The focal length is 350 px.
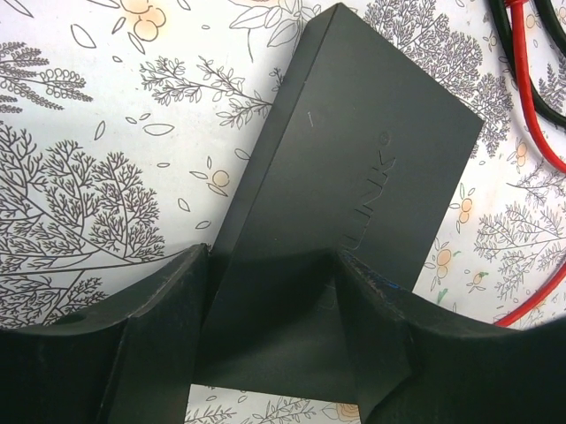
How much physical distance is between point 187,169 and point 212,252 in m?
0.04

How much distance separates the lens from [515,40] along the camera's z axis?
0.20 meters

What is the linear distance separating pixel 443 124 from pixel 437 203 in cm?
3.9

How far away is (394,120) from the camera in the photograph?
0.500ft

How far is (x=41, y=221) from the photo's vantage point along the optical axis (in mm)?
125

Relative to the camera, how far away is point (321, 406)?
202mm

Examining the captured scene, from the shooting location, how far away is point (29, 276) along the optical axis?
0.13 meters

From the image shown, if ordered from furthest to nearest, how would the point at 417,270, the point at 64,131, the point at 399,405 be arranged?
the point at 417,270, the point at 64,131, the point at 399,405

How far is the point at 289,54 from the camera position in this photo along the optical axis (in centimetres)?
15.2

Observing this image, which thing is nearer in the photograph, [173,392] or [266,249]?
[173,392]

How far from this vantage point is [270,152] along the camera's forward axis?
13.6cm

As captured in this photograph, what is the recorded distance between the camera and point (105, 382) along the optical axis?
0.197 feet

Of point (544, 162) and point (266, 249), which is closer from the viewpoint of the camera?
point (266, 249)

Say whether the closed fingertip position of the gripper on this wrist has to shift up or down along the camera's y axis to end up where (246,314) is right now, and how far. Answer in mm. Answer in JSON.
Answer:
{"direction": "down", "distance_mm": 22}

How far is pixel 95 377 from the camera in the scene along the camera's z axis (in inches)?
2.24

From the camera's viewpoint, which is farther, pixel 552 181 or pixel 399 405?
pixel 552 181

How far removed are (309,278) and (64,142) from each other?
0.356 ft

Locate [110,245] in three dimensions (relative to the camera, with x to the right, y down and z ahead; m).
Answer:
(-0.065, 0.012, 0.136)

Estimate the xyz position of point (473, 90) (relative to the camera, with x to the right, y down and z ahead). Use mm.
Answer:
(117, -74, 204)

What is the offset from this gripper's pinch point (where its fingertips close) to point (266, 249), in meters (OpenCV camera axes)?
(-0.002, -0.004, -0.010)

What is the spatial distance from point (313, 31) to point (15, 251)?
0.465ft

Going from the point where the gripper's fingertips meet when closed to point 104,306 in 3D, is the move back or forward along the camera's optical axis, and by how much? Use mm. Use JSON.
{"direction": "back", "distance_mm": 66}

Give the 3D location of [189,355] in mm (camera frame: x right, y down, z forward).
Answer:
(-28, 45, 111)

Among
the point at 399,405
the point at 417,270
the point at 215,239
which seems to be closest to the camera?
the point at 399,405

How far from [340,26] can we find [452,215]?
141 mm

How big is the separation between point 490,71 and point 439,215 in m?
0.10

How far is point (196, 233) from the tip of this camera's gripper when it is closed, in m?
0.03
